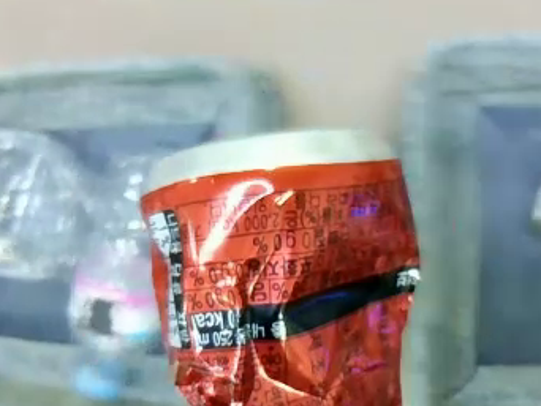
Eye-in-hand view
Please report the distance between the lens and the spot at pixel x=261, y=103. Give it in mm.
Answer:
~302 mm
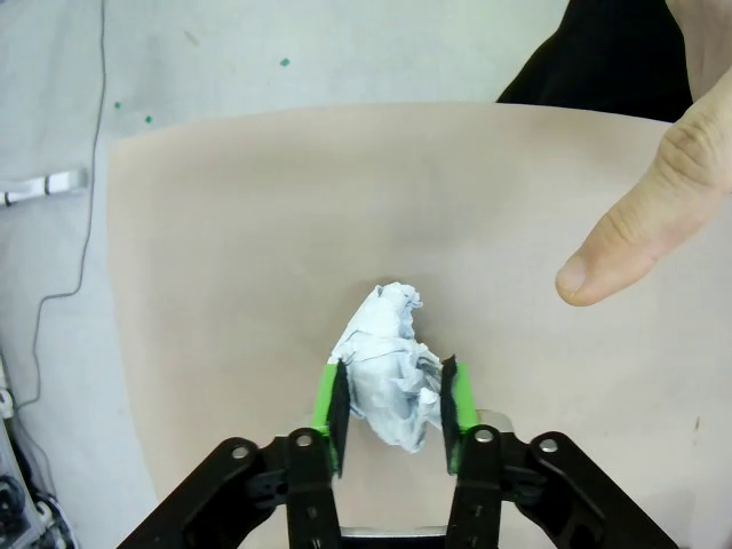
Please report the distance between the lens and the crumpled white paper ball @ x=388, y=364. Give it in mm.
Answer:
~145 mm
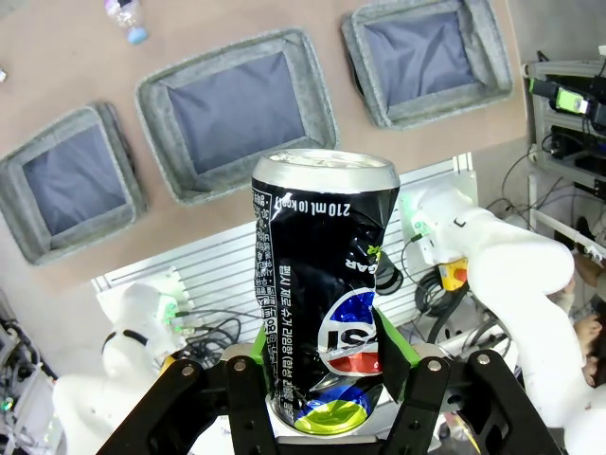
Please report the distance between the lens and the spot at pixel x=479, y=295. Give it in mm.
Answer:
~550 mm
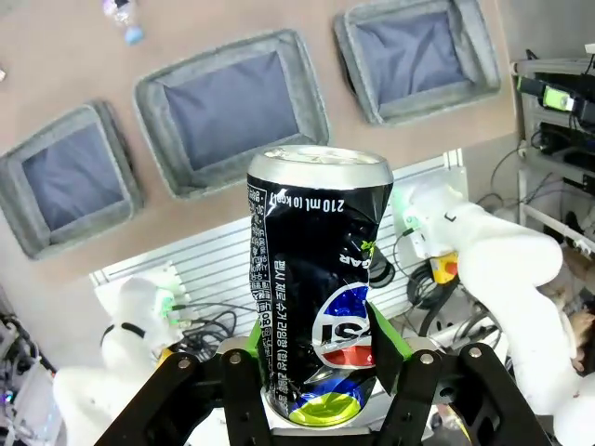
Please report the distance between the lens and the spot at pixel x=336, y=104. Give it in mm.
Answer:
~594 mm
